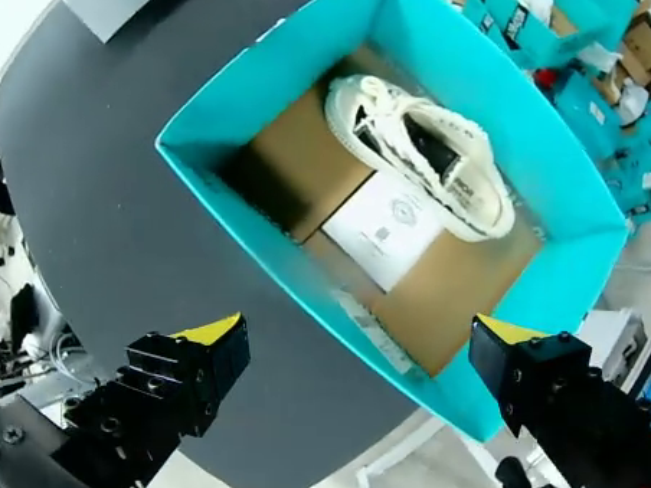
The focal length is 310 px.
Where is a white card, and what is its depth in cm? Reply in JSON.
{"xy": [388, 223], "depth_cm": 37.2}
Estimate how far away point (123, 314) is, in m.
0.314
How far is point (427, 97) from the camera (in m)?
0.370
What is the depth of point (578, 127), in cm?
108.7
